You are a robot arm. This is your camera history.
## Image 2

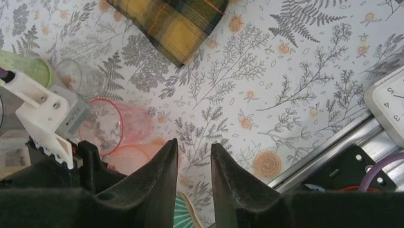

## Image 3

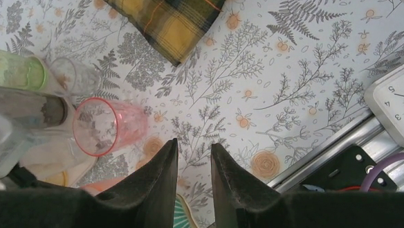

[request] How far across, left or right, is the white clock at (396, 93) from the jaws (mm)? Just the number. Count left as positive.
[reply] -219
